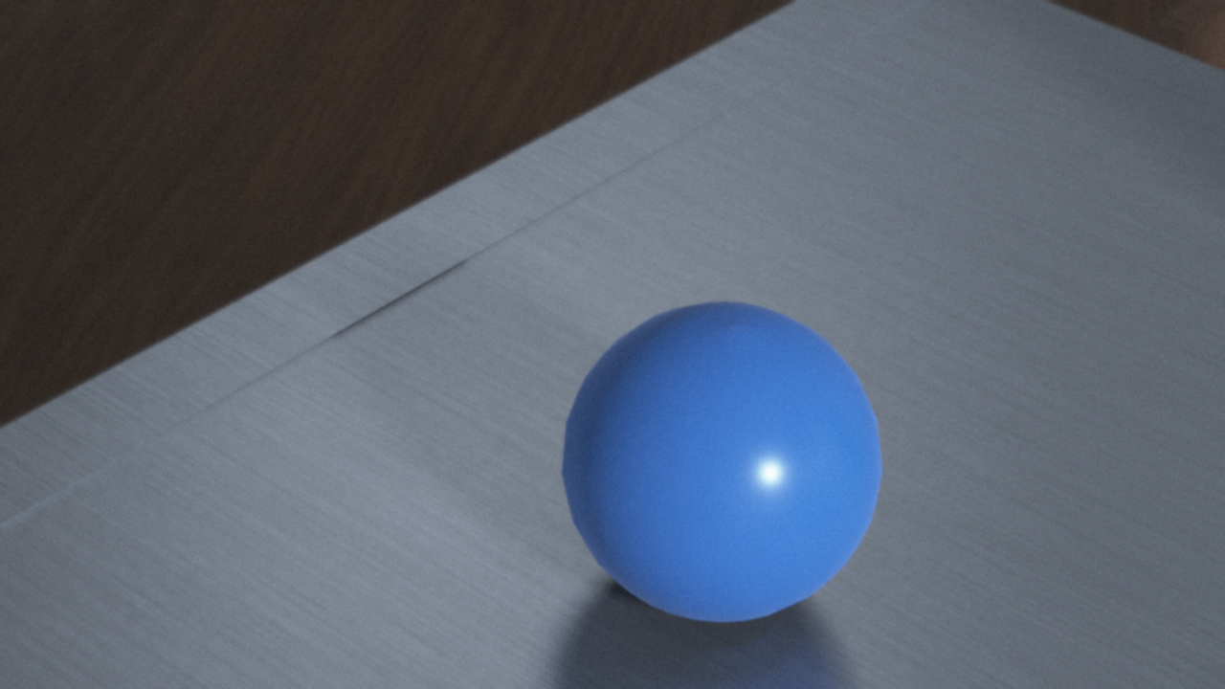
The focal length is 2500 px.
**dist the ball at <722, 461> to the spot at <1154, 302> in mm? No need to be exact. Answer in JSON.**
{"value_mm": 130}

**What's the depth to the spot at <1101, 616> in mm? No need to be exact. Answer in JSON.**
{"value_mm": 349}

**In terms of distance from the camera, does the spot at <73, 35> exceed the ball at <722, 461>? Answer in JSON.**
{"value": true}

